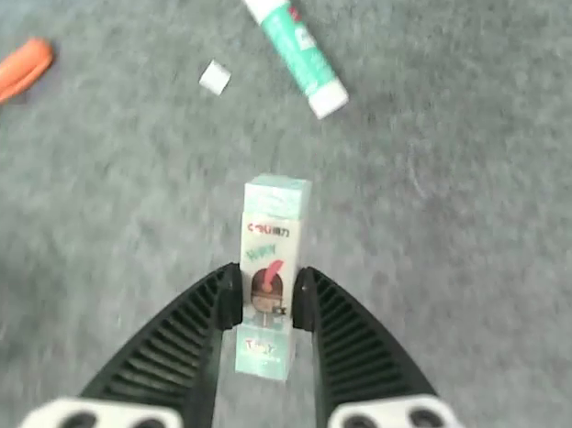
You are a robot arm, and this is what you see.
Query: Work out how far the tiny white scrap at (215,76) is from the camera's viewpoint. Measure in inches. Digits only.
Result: 9.5
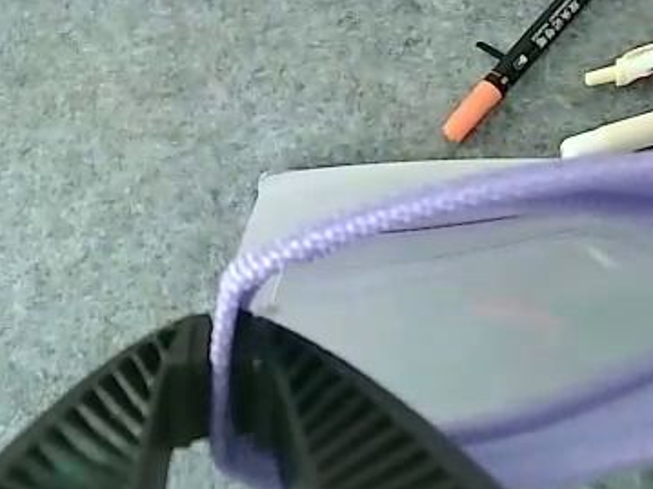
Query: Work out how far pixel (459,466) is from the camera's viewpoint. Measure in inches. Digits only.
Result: 3.8
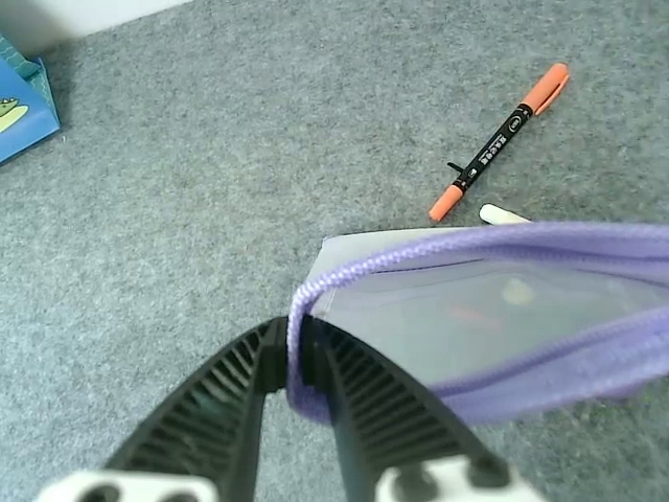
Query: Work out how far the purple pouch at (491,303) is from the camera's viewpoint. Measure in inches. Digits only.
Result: 9.4
